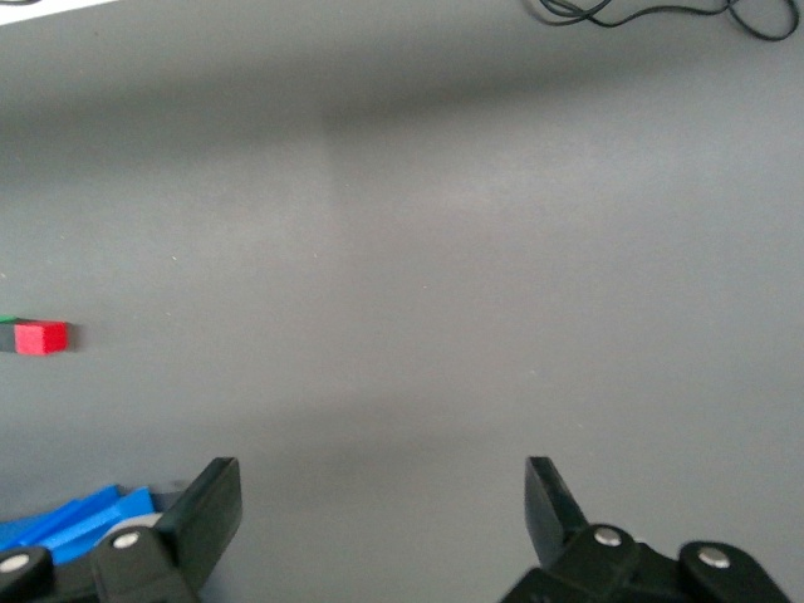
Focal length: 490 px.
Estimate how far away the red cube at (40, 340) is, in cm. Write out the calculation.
Physical span ~ 4.1 cm
Edges: (40, 322), (40, 354)
Span in pixels = 354 - 322 = 32 px
Depth = focal length * physical span / span in pixels = 490 * 4.1 / 32 = 62.8 cm
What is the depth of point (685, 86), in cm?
54.0
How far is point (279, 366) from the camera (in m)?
0.60
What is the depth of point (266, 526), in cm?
62.9
